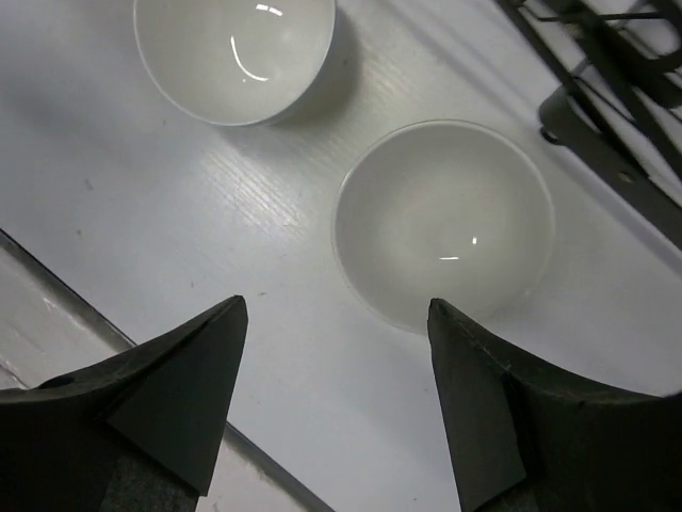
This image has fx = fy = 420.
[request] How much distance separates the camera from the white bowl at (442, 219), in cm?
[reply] Close to 29.6 centimeters.
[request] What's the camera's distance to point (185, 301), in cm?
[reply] Maybe 33.6 centimeters.
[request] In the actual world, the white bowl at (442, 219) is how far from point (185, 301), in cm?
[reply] I get 21.1 centimeters.
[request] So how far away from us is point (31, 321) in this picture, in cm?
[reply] Approximately 35.3 centimeters.
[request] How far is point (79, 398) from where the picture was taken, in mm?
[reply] Approximately 61 millimeters.
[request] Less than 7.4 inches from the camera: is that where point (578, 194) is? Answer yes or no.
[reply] No
